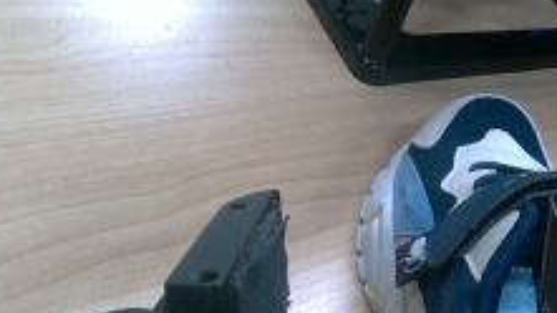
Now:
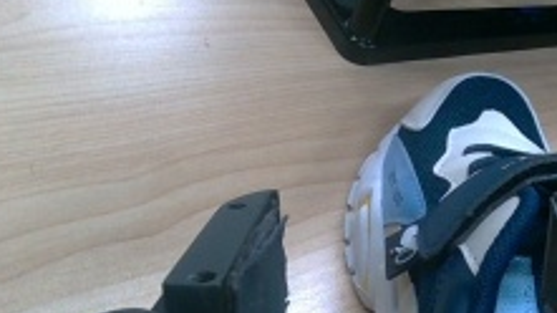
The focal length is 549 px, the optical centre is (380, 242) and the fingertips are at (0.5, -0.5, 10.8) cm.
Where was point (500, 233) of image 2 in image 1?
[501, 244]
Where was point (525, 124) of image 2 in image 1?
[529, 143]
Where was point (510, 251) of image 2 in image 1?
[511, 260]
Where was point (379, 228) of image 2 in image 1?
[389, 240]
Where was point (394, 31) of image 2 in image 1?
[405, 53]
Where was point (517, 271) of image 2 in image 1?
[519, 280]
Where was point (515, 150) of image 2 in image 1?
[519, 167]
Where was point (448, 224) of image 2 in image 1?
[454, 235]
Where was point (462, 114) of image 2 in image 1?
[469, 133]
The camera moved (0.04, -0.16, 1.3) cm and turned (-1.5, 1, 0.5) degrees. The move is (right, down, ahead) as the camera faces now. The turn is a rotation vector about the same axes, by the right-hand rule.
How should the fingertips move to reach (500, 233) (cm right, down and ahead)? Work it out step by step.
Match in image 1: (501, 244)
Lens distortion: small
Corrected for the turn = (501, 244) rotated by (1.5, -1, -0.5) degrees = (491, 229)
Shift in x = 491 - 500 = -9 px, too small to triangulate
Depth by eye ≈ 14.8 cm
Right of the camera = (x - centre x) * depth / focal length = (500 - 380) * 14.8 / 549 = 3.2 cm
Down from the camera = (y - centre y) * depth / focal length = (233 - 242) * 14.8 / 549 = -0.2 cm
Offset = (right, down, depth) - fingertips = (3.2, -0.2, 14.8) - (0.5, -0.5, 10.8) = (2.7, 0.3, 4.0) cm
Between the fingers? no
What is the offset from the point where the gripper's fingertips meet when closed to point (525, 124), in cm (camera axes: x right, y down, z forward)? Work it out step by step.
Match in image 1: (529, 143)
Lens distortion: small
Corrected for the turn = (529, 143) rotated by (1.5, -1, -0.5) degrees = (519, 127)
Shift in x = 519 - 525 = -6 px, too small to triangulate
Depth by eye ≈ 24.6 cm
Right of the camera = (x - centre x) * depth / focal length = (525 - 380) * 24.6 / 549 = 6.5 cm
Down from the camera = (y - centre y) * depth / focal length = (124 - 242) * 24.6 / 549 = -5.3 cm
Offset = (right, down, depth) - fingertips = (6.5, -5.3, 24.6) - (0.5, -0.5, 10.8) = (6.0, -4.8, 13.8) cm
Between the fingers? no
